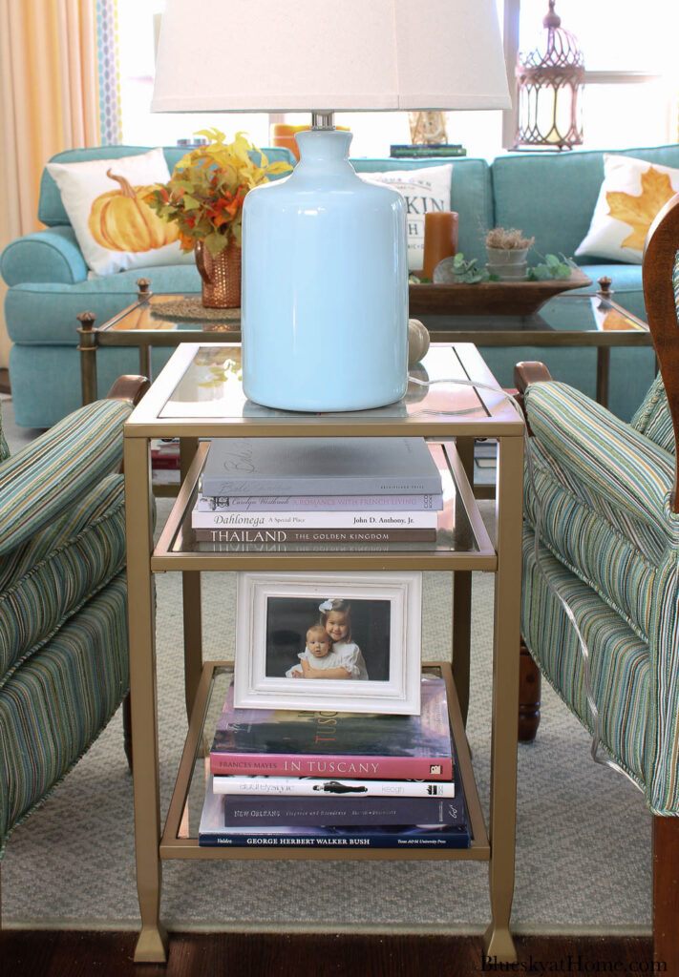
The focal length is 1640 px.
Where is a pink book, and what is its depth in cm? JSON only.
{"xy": [337, 740], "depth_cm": 190.4}
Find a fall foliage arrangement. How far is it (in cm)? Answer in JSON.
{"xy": [211, 190], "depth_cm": 294.5}
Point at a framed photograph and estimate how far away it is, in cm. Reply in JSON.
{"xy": [328, 642], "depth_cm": 189.6}
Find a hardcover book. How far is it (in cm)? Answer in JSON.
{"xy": [325, 833], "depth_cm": 187.0}
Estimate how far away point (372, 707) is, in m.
1.905
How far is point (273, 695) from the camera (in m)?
1.912
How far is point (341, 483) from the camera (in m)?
1.819
